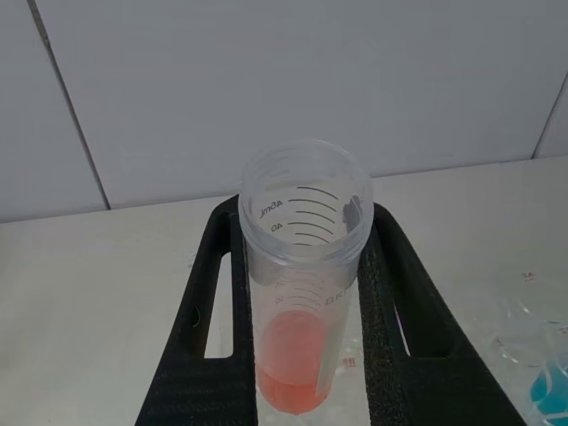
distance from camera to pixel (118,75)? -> About 34 centimeters.
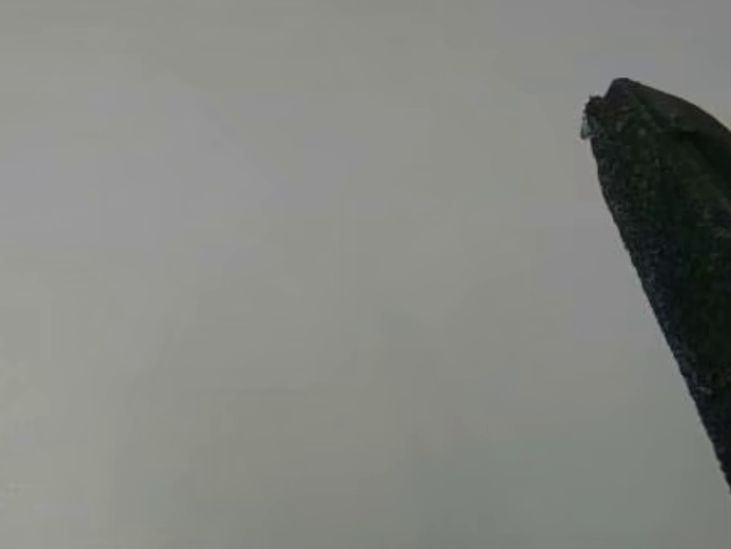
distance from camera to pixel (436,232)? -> About 31 centimeters.
